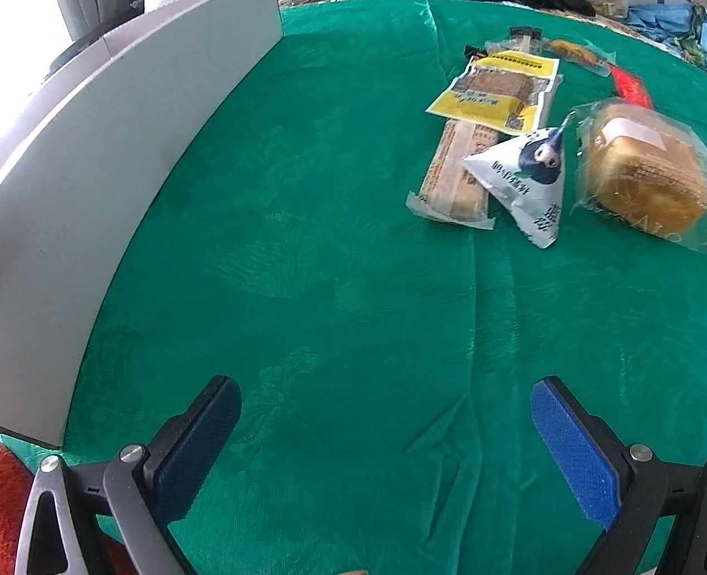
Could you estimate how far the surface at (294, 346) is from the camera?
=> I'd estimate 14.2 centimetres.
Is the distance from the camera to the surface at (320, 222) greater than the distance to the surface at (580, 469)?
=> yes
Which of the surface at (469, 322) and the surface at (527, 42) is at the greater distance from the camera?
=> The surface at (527, 42) is further away.
